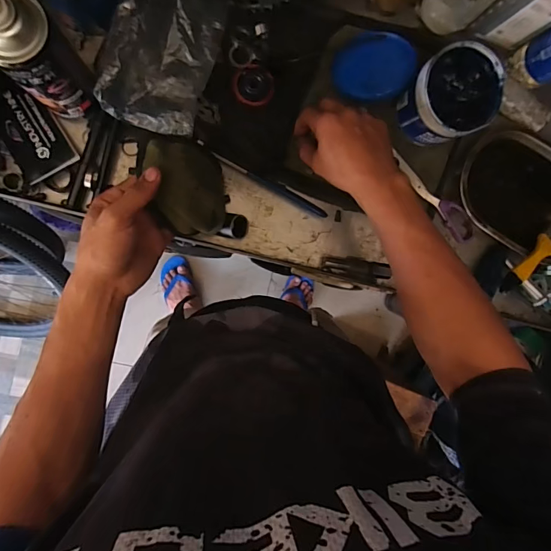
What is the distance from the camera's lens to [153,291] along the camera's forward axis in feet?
4.402

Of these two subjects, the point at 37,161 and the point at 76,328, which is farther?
the point at 37,161

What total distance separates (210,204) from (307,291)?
38.37 inches

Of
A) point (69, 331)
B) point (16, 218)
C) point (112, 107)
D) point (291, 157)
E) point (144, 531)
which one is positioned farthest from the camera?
point (16, 218)

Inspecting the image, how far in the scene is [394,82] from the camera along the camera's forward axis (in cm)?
50.1

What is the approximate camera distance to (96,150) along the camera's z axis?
0.482m

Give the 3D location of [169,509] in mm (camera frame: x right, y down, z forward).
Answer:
(-60, 133, 232)

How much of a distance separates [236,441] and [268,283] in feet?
3.611

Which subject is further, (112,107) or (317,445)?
(112,107)

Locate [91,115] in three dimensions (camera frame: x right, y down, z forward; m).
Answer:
(-0.222, -0.195, 0.485)

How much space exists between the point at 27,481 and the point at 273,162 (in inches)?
16.53

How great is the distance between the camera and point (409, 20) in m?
0.528

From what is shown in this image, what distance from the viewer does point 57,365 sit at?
0.371 meters

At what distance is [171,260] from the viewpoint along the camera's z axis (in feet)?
4.383

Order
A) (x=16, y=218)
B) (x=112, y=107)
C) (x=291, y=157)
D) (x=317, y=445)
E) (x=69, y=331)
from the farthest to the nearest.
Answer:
(x=16, y=218) > (x=291, y=157) > (x=112, y=107) > (x=69, y=331) > (x=317, y=445)

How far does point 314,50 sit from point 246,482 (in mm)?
511

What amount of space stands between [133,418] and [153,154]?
0.267 meters

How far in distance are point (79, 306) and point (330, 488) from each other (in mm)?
274

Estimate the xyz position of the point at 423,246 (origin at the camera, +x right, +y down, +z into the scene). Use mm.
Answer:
(147, -29, 391)

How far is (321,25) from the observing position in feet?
1.690

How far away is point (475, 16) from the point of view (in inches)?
18.79

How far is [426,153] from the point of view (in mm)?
551

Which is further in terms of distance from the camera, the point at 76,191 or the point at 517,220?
the point at 517,220
